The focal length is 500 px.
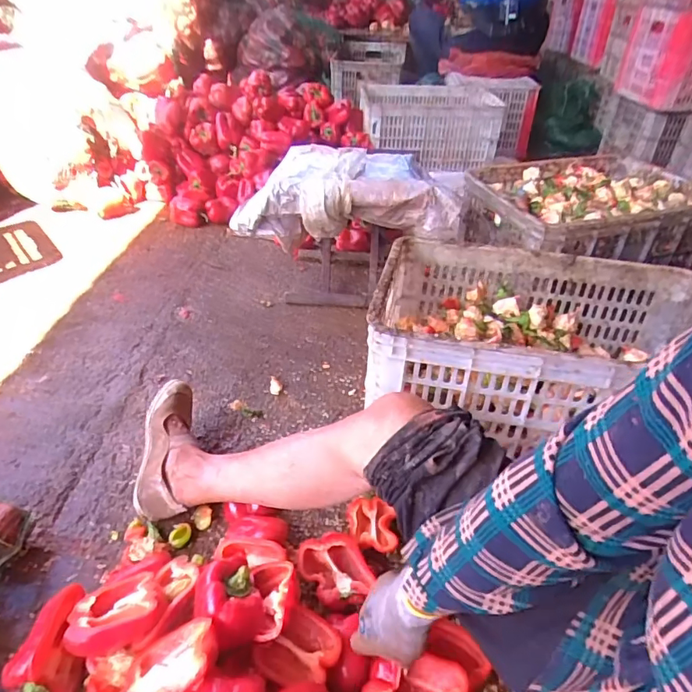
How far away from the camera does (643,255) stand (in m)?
1.188

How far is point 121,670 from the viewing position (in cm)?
54.8

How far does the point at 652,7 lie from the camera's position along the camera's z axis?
73.45 inches

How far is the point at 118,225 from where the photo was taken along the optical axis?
168.4 centimetres

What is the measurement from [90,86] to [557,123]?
6.726 feet

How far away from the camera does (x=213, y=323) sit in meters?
1.201

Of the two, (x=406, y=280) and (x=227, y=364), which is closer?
(x=406, y=280)

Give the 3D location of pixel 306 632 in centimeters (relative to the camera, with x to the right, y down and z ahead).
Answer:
(-4.8, 35.0, 60.8)

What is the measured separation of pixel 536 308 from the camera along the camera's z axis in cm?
88.8

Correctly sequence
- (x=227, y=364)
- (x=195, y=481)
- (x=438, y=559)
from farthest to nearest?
(x=227, y=364) > (x=195, y=481) > (x=438, y=559)

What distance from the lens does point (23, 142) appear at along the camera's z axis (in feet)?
4.956

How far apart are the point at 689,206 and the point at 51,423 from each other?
142.6 cm

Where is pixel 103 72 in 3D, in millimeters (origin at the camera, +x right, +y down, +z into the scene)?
(-895, -1007, 1837)

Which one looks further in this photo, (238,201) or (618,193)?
(238,201)

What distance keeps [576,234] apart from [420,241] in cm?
37.7

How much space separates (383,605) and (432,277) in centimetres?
61.0

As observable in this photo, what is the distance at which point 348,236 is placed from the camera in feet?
4.695

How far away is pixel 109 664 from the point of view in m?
0.550

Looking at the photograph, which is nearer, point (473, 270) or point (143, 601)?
point (143, 601)

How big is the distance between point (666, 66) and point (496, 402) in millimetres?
1938

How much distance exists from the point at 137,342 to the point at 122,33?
1408 mm

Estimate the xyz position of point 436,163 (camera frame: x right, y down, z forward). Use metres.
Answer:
(0.389, -0.789, 2.151)

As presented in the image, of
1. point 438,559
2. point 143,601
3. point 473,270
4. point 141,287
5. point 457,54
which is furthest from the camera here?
point 457,54
